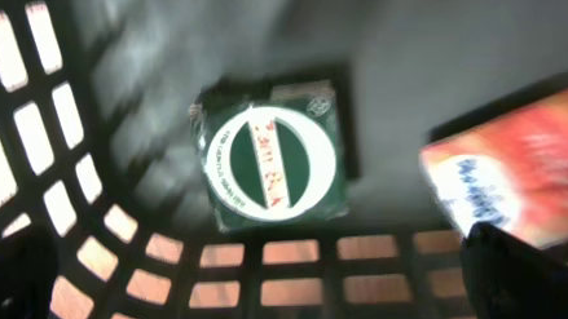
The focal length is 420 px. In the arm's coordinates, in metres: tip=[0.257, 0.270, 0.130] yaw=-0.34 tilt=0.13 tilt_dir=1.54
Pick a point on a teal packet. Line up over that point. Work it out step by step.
Teal packet: pixel (268, 137)
Spot straight below the gripper: (262, 113)
Error right in the picture ~ 0.003 m
Error up in the picture ~ -0.011 m
Picture right, in the arm's axes = (cos(yaw), sin(yaw)) = (cos(-0.34), sin(-0.34)) = (0.943, -0.333)
Picture up, in the arm's axes = (-sin(yaw), cos(yaw)) = (0.333, 0.943)
Move = error right * picture right + error up * picture up = 0.003 * (0.943, -0.333) + (-0.011) * (0.333, 0.943) = (-0.001, -0.011) m
Target = tip + move = (0.257, 0.270) + (-0.001, -0.011) = (0.256, 0.259) m
Length of the move = sqrt((-0.001)**2 + (-0.011)**2) = 0.011 m
Lined up before moving (within 0.02 m)? 0.011 < 0.02, so yes
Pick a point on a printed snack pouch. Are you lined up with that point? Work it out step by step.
Printed snack pouch: pixel (550, 173)
Spot straight below the gripper: (262, 113)
Error right in the picture ~ 0.112 m
Error up in the picture ~ -0.016 m
Picture right, in the arm's axes = (cos(yaw), sin(yaw)) = (cos(-0.34), sin(-0.34)) = (0.943, -0.333)
Picture up, in the arm's axes = (-sin(yaw), cos(yaw)) = (0.333, 0.943)
Move = error right * picture right + error up * picture up = 0.112 * (0.943, -0.333) + (-0.016) * (0.333, 0.943) = (0.100, -0.052) m
Target = tip + move = (0.257, 0.270) + (0.100, -0.052) = (0.357, 0.218) m
Length of the move = sqrt(0.100**2 + (-0.052)**2) = 0.113 m
Lined up (within 0.02 m)? 0.113 >= 0.02, so no
